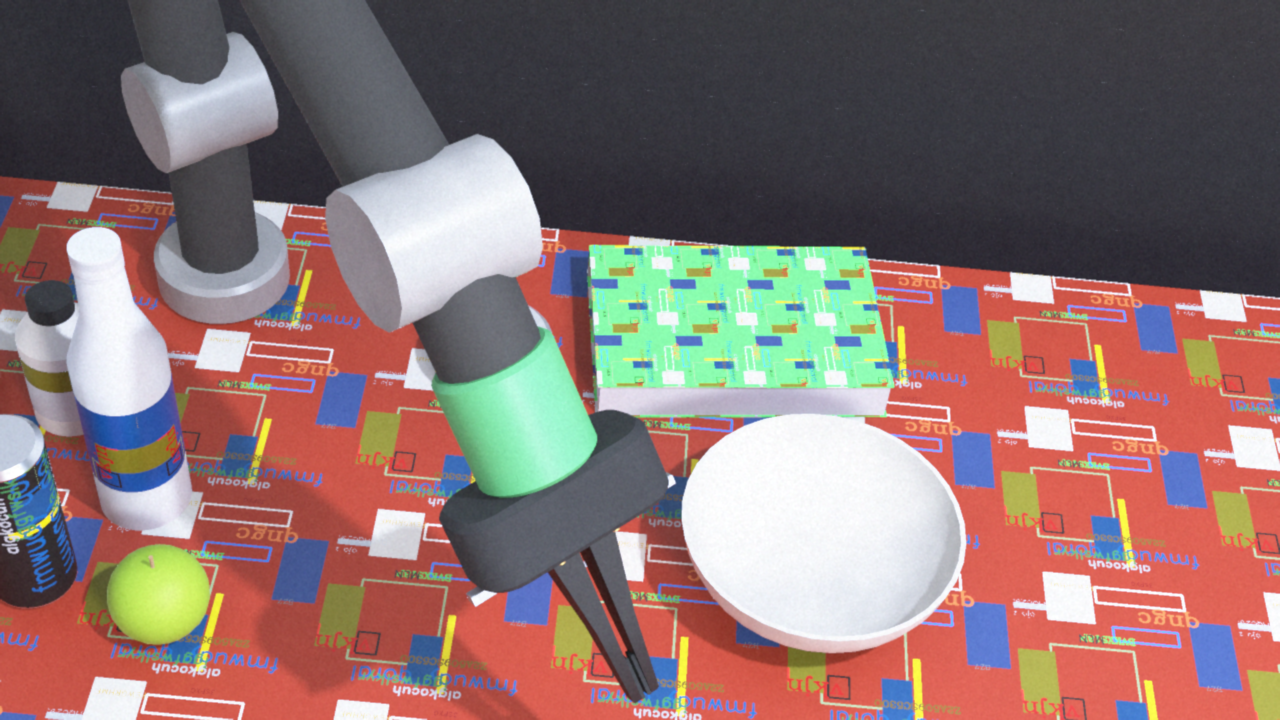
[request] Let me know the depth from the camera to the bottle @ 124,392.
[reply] about 3.6 feet
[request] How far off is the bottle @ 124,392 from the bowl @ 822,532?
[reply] about 1.5 feet
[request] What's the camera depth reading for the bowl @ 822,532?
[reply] about 4.0 feet
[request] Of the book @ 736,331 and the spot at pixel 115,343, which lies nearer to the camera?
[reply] the spot at pixel 115,343
